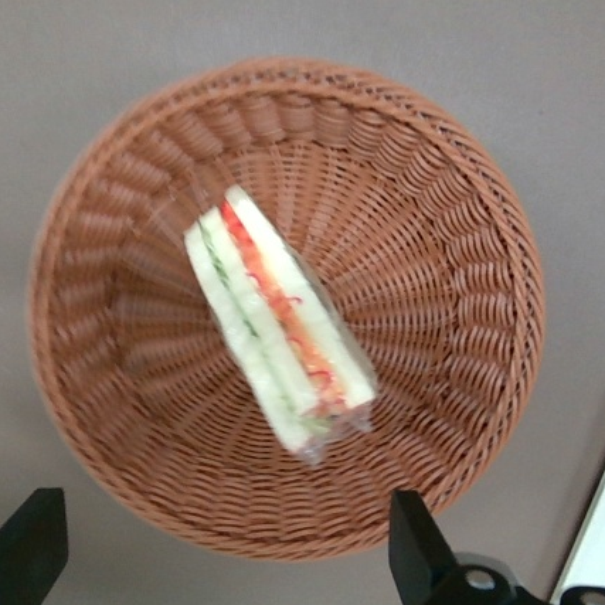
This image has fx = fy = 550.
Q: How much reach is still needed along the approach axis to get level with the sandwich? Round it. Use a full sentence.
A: Projected onto the approach axis, the distance from the fingertips to the sandwich comes to 11 centimetres.
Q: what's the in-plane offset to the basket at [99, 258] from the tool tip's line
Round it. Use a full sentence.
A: Before approaching the basket, the arm must first move 9 centimetres left and 6 centimetres up.
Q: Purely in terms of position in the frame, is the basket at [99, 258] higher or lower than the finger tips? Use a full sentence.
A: The basket at [99, 258] is higher in the frame.
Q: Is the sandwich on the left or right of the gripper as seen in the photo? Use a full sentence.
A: Compared with the jaws, the sandwich is off to the right.
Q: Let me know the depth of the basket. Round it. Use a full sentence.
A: The image puts the basket at a depth of 33 centimetres.
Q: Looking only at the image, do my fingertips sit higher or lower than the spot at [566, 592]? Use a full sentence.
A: In the image, the fingertips appear higher than the spot at [566, 592].
